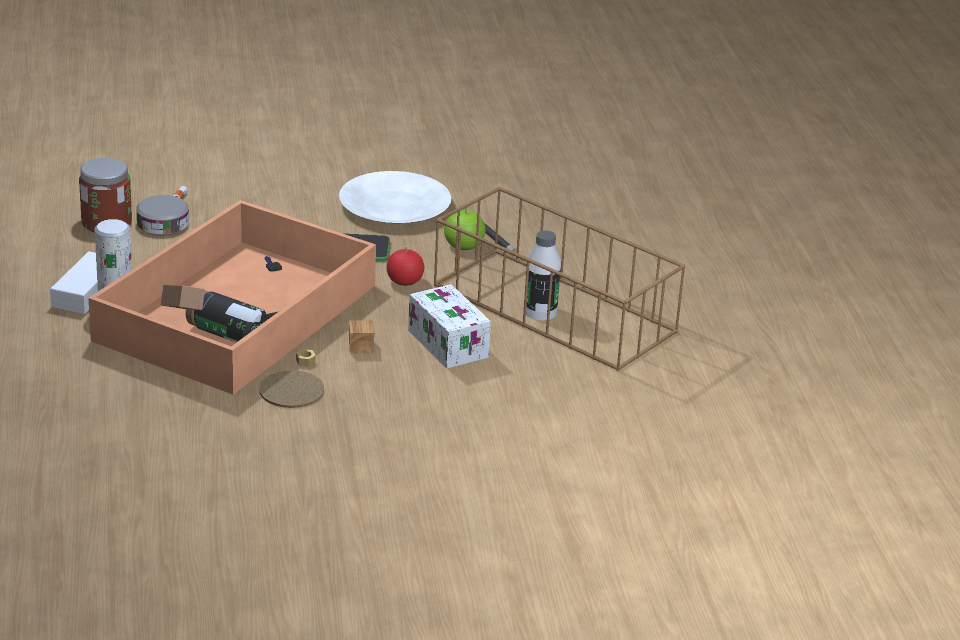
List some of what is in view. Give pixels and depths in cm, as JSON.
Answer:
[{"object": "box", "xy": [182, 297], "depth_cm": 297.5}]

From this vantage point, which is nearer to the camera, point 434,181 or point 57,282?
point 57,282

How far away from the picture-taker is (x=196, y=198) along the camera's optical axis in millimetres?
3434

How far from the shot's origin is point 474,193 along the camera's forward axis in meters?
3.50

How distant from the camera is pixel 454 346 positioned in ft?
9.83

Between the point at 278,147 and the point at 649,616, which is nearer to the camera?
the point at 649,616

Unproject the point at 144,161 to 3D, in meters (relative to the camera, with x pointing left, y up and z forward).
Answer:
(0.585, 0.277, 3.543)

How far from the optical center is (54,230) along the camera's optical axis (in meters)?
3.31

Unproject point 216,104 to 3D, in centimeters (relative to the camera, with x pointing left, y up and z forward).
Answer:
(48.8, 39.9, 375.7)

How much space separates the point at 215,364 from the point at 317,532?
37.7 centimetres

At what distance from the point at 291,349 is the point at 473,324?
277mm

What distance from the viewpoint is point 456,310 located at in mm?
3028

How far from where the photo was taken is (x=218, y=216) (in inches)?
126.96

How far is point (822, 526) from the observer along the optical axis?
271.6 cm

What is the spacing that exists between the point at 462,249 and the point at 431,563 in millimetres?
823

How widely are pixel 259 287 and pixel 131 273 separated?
0.720ft

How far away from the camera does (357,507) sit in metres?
2.70
